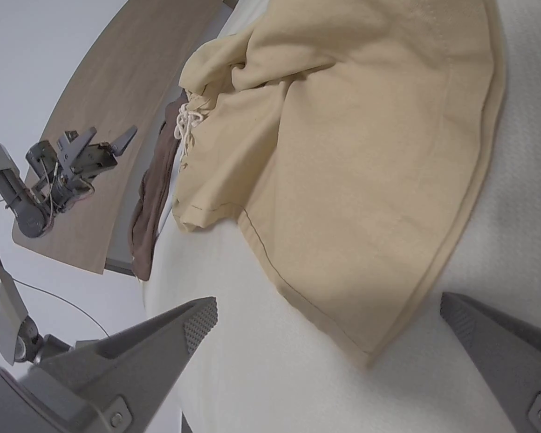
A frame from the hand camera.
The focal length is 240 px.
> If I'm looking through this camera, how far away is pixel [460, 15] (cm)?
4.8 centimetres
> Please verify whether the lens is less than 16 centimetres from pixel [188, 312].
yes
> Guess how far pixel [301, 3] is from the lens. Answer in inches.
3.9 inches
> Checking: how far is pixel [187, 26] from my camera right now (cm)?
93.6 centimetres
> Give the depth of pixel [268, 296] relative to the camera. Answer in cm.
14.5 centimetres
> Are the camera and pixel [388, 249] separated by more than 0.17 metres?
no
